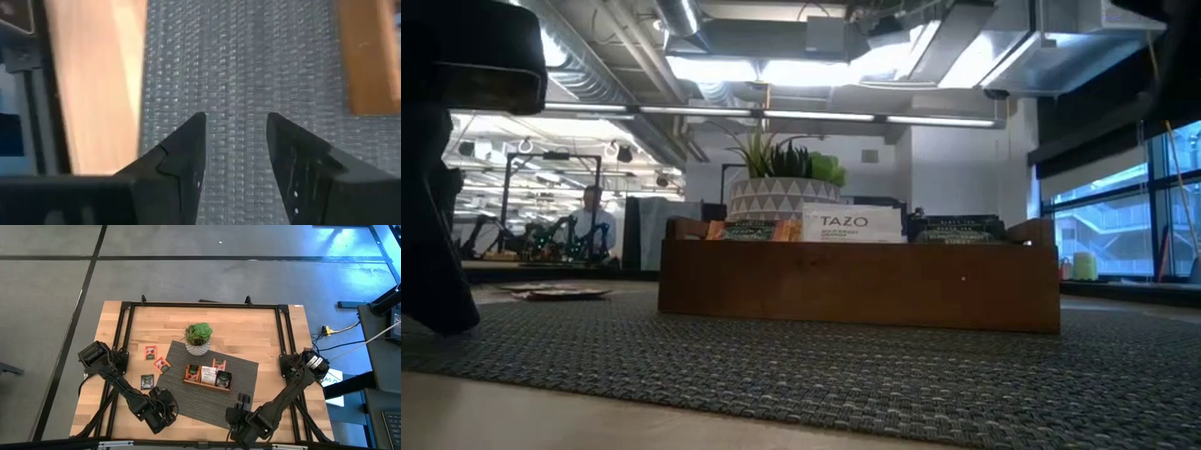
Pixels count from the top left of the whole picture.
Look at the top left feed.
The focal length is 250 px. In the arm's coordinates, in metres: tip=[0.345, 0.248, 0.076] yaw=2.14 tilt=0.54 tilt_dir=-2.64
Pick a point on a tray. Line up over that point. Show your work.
Tray: pixel (360, 31)
Where the gripper would land: (227, 129)
Gap right in the image ~ 0.097 m
Gap up in the image ~ 0.071 m
Image right, in the arm's axes = (cos(yaw), sin(yaw)) = (cos(2.14), sin(2.14)) = (-0.539, 0.842)
Image up, in the arm's axes = (-sin(yaw), cos(yaw)) = (-0.842, -0.539)
Move = gap right * image right + gap up * image up = 0.097 * (-0.539, 0.842) + 0.071 * (-0.842, -0.539) = (-0.112, 0.043) m
Target = tip + move = (0.345, 0.248) + (-0.112, 0.043) = (0.233, 0.291) m
Distance to move = sqrt((-0.112)**2 + 0.043**2) = 0.120 m
Lined up before moving (within 0.02 m)? 0.120 >= 0.02, so no
